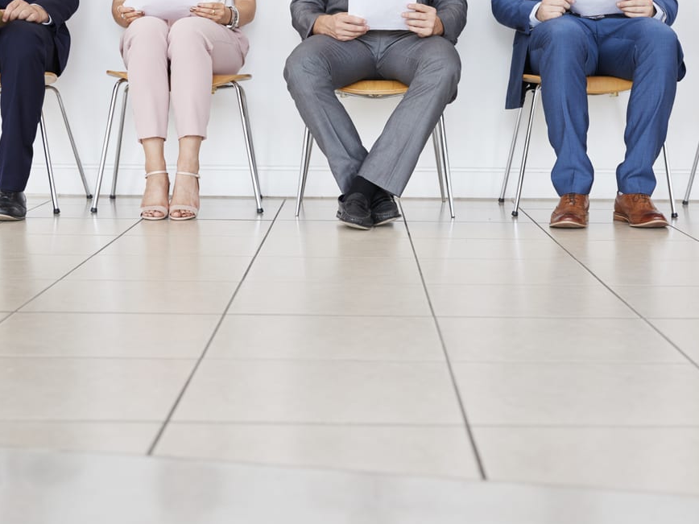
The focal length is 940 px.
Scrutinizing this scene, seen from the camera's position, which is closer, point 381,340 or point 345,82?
point 381,340

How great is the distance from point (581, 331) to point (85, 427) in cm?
77

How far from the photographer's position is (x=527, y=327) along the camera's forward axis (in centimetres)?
147

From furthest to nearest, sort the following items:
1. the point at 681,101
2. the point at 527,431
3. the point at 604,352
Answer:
the point at 681,101 → the point at 604,352 → the point at 527,431

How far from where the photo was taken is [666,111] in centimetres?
261

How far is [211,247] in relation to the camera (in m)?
2.22

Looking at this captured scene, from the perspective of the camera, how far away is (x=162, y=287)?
5.74ft

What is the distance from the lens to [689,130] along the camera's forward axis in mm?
3310

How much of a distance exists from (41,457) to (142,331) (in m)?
0.51

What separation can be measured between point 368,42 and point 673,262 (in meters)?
1.13

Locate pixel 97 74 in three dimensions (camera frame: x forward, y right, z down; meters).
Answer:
(3.31, -0.88, -0.66)

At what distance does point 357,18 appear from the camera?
259cm

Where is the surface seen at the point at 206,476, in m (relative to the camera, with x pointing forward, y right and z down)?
(0.88, -0.13, 0.20)

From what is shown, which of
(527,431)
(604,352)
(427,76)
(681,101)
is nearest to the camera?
(527,431)

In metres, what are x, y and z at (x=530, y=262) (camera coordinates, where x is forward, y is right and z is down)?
(2.05, 0.40, 0.00)

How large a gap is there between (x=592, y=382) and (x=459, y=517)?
0.44 meters

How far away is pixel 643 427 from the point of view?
3.34 ft

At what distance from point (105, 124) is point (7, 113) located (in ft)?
2.16

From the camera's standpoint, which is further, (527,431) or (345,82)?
(345,82)

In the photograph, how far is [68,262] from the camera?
2.01 m

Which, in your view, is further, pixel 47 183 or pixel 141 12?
pixel 47 183

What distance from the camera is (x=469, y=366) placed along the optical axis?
1251 millimetres

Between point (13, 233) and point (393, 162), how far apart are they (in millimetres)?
994
